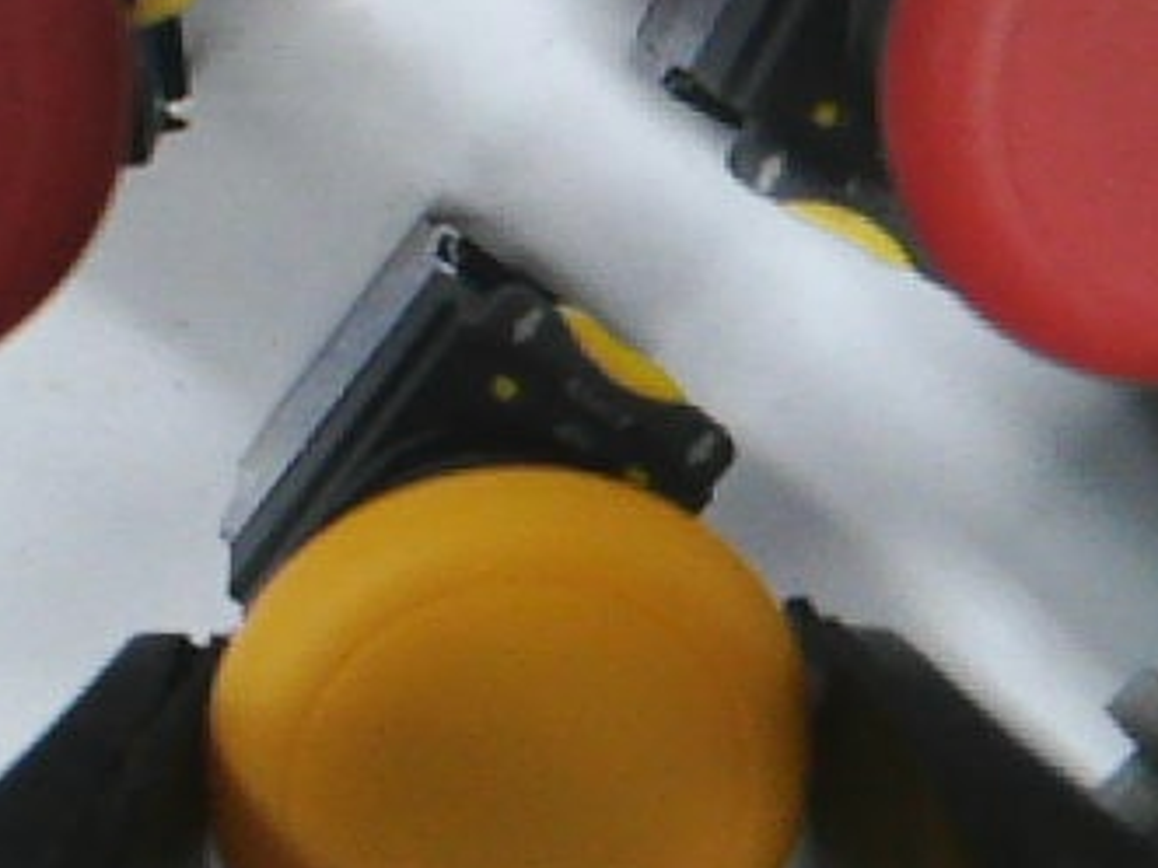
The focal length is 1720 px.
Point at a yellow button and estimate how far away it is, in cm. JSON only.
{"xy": [509, 712], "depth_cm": 10.8}
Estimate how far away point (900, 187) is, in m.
0.102
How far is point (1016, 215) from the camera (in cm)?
9.9
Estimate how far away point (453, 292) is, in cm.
14.2
